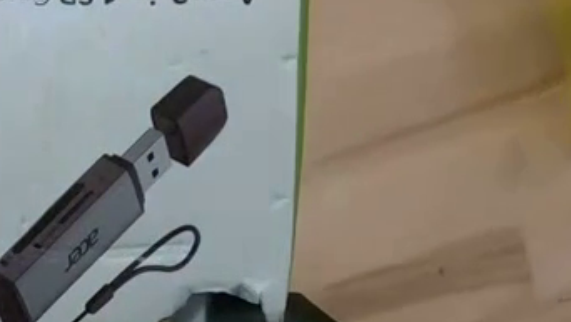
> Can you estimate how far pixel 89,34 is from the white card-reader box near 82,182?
2.8 cm.
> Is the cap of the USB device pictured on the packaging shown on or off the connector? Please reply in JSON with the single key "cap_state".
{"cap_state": "off"}
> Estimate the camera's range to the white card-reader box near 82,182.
9.9 cm.
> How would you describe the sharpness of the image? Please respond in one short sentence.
The image is somewhat soft and lacks fine detail.
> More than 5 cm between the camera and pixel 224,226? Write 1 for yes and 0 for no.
1
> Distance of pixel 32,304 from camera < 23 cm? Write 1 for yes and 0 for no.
1
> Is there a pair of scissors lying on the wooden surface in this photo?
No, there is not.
